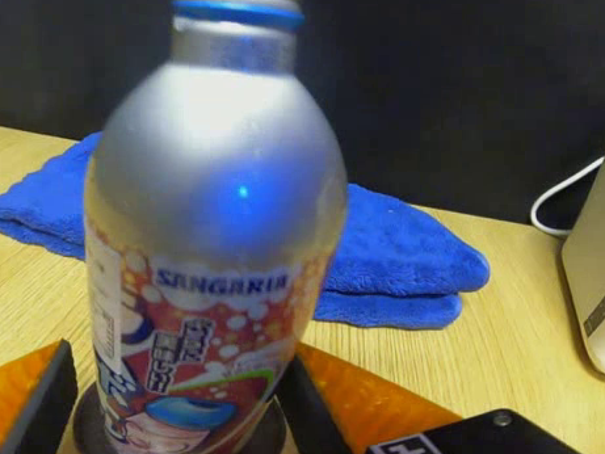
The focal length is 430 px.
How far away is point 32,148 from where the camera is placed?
34.7cm

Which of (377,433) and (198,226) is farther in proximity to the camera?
(377,433)

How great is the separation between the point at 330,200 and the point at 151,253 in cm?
3.4

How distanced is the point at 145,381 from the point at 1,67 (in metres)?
0.454

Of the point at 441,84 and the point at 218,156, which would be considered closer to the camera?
the point at 218,156

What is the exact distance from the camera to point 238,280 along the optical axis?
72 millimetres

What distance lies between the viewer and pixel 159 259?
0.224ft

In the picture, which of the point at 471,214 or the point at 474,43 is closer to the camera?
the point at 474,43

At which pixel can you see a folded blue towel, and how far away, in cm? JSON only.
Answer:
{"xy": [378, 253], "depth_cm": 24.8}

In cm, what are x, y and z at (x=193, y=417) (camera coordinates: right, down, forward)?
(-2.4, 5.8, 9.8)

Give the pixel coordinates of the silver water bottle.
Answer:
(218, 215)

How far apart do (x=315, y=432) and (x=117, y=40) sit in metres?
0.371

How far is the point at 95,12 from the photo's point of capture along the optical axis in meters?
0.297

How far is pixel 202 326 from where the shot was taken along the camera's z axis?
77 mm

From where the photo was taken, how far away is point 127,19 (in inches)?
11.83

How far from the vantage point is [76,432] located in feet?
0.426

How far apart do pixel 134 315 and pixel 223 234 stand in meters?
0.029

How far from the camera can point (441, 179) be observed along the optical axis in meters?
0.364

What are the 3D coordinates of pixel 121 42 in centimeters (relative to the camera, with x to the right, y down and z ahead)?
(-15.6, -18.9, 31.7)
